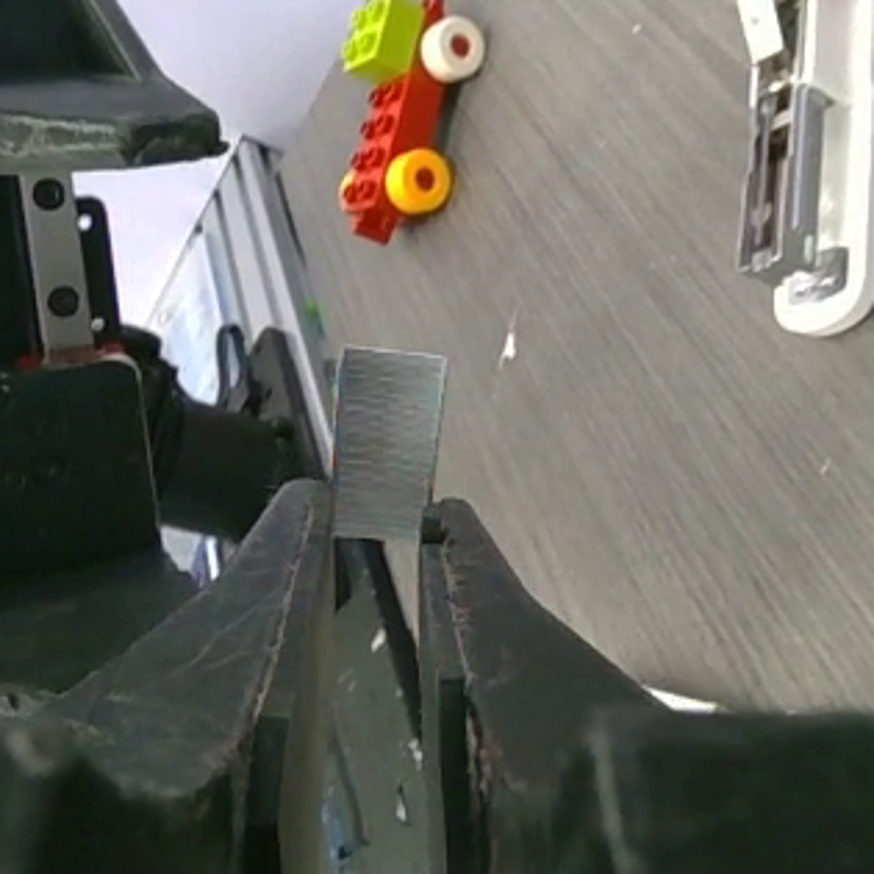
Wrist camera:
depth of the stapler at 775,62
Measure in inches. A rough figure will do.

13 in.

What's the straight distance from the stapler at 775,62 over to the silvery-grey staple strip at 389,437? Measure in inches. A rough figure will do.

9 in.

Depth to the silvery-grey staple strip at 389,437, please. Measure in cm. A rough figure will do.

14 cm.

